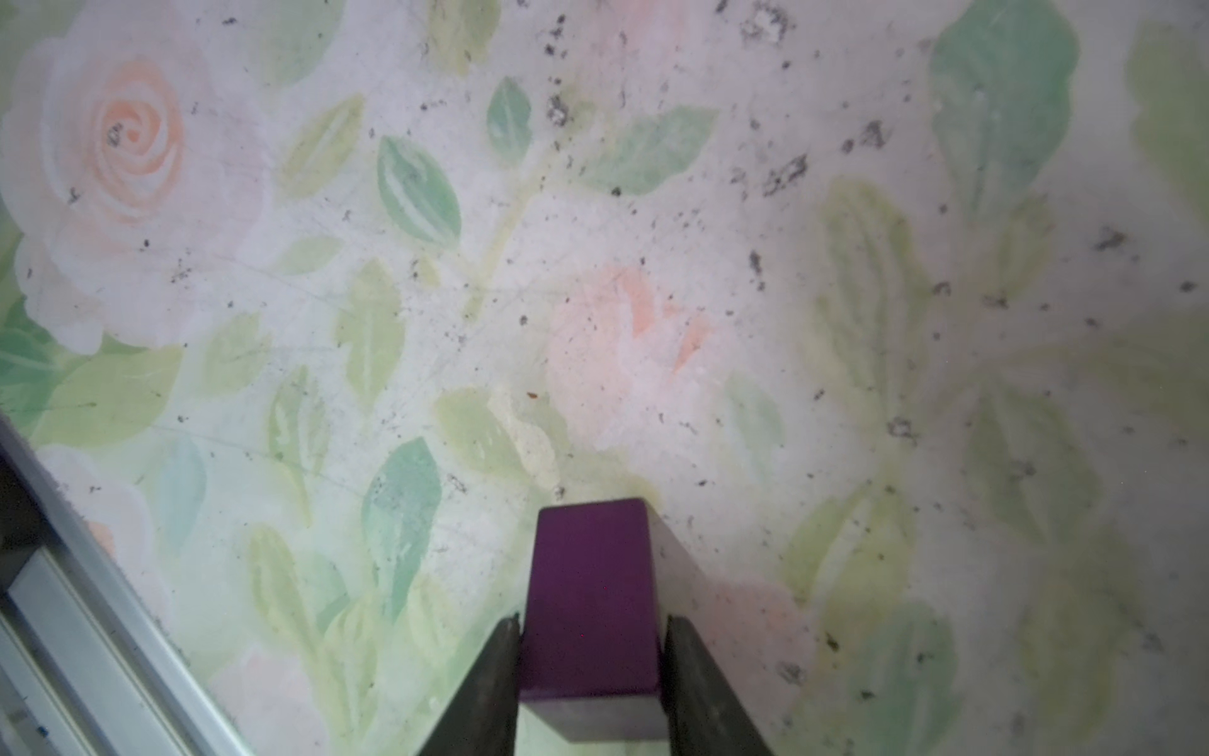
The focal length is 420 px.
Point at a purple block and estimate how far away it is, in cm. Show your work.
Pixel: (589, 641)
Endpoints: (524, 628), (658, 618)
Span in the image = √((658 − 524)² + (628 − 618)²) = 134 px
Real span ≈ 2.8 cm
Distance = focal length × real span ÷ span in the image = 420 × 2.8 ÷ 134 = 8.8 cm
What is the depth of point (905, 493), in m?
0.100
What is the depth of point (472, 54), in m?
0.120
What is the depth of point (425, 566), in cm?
12.0
